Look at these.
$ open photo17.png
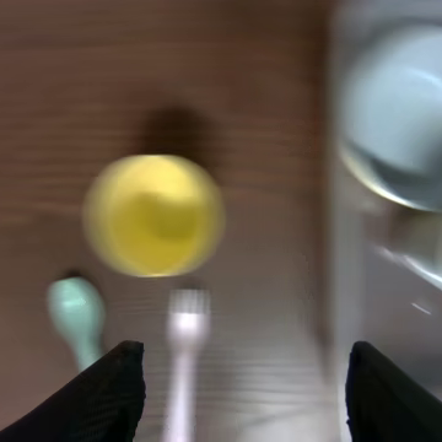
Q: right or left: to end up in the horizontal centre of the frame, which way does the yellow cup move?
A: Right
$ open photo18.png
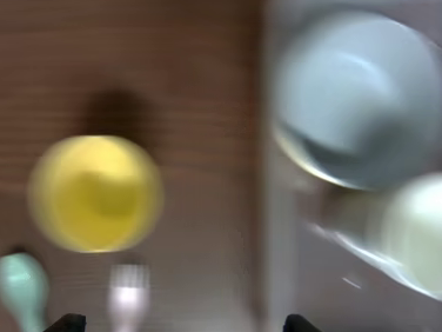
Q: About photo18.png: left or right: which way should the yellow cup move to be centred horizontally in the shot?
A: Right
